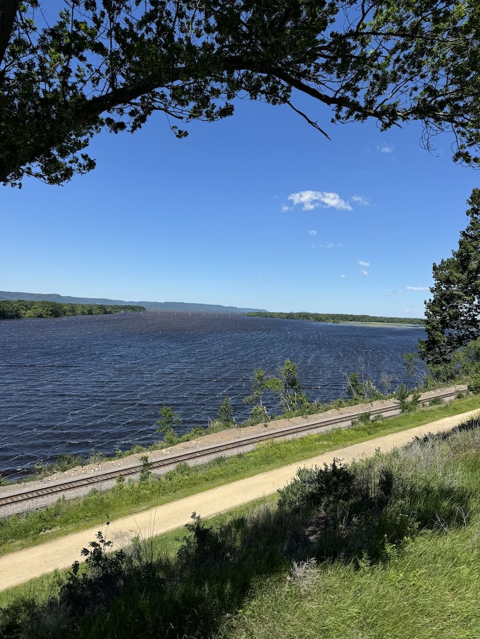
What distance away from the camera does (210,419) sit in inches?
1580

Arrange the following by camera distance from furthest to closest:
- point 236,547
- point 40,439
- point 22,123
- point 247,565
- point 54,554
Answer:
1. point 40,439
2. point 54,554
3. point 236,547
4. point 247,565
5. point 22,123

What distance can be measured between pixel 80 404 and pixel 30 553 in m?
35.2

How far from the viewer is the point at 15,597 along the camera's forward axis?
24.3 feet

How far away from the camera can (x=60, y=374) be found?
6000 centimetres

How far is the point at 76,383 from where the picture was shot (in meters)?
53.8

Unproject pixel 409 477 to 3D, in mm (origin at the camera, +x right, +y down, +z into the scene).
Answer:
(3173, 2974, 6422)

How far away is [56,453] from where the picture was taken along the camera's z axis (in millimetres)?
30344

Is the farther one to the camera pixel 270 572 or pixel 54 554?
pixel 54 554

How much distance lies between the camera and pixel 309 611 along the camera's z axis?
136 inches

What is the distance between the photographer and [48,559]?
10.6 metres

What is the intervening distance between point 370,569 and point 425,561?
66 cm

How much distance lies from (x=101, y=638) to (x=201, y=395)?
47545 millimetres

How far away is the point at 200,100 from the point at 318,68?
5.32ft

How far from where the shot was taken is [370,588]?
12.0 ft

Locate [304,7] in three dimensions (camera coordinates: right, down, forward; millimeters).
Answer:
(752, -3632, 3979)

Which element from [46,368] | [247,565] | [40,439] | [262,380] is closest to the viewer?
[247,565]

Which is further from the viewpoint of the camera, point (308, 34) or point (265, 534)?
point (265, 534)

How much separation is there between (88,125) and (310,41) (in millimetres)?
3041

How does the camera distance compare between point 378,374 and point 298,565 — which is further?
point 378,374

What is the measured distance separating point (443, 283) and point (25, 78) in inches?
713

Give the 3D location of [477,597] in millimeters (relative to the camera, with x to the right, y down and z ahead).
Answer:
(2357, 2765, 3406)

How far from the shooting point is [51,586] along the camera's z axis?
659 cm
